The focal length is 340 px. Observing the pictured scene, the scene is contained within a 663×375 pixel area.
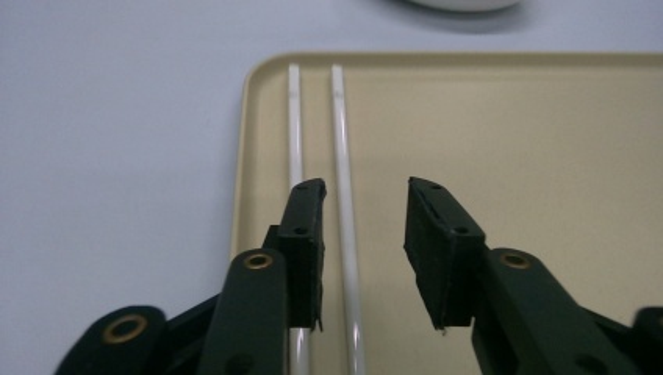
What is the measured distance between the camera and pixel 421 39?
10.66 inches

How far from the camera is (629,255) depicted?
0.158 m

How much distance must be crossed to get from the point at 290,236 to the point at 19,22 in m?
0.311

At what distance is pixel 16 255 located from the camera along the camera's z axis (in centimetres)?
14.0

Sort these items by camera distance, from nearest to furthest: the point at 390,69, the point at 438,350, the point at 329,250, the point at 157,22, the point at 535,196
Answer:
the point at 438,350
the point at 329,250
the point at 535,196
the point at 390,69
the point at 157,22

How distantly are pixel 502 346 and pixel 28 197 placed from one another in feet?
0.655

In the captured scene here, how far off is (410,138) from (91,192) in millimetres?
167

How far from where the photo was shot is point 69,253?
142 mm

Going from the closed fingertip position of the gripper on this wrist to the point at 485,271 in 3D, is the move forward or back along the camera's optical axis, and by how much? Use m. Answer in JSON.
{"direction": "back", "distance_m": 0.044}

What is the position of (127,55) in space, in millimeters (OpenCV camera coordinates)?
(-141, -92, 233)

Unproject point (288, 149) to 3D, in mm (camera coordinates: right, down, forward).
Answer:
(-23, -21, 184)

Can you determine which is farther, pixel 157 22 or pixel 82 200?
pixel 157 22

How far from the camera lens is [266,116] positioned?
7.77 inches

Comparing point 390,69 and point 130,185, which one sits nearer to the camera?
point 130,185

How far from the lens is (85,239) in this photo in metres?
0.146

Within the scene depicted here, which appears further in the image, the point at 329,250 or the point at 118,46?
the point at 118,46

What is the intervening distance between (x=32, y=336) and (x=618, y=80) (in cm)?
36.8

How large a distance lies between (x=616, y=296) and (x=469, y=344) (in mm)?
73

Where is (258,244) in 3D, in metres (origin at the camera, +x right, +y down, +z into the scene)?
(-0.032, 0.025, 0.149)

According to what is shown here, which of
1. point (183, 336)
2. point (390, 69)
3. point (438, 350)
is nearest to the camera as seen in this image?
point (183, 336)

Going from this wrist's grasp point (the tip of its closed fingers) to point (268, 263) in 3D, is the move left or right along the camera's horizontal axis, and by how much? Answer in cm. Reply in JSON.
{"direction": "left", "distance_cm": 2.3}

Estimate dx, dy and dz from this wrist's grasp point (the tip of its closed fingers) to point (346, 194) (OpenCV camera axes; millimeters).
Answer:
(-2, -4, 54)

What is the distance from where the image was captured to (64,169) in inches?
6.66

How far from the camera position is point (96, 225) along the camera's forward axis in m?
0.151

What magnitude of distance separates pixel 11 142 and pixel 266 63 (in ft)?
0.471

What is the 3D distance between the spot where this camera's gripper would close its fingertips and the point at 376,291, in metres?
0.045

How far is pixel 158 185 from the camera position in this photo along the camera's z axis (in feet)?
0.547
